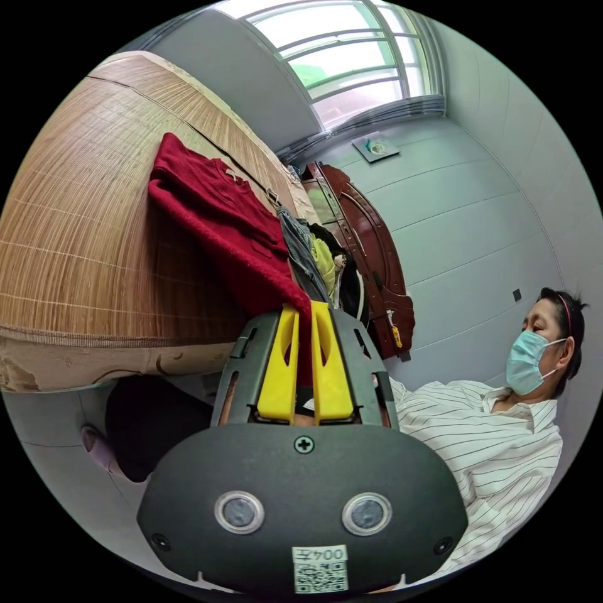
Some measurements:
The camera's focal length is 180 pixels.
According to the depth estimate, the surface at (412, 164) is 1.6m from the camera.
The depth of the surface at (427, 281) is 1.5m.
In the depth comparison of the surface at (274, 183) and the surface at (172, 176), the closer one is the surface at (172, 176).
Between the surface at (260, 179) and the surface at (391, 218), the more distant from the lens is the surface at (391, 218).
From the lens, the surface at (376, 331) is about 1.5m away.
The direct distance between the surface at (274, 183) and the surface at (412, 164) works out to 2.0m.
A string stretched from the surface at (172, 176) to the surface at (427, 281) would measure 2.0m.
